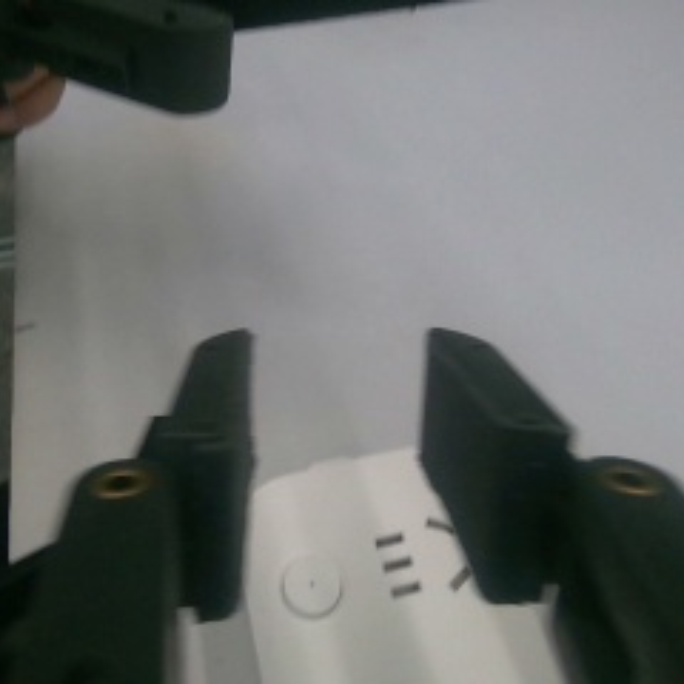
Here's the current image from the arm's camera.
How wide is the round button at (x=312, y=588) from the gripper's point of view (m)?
0.014 metres
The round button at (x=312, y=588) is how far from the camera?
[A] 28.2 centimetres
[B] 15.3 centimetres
[B]
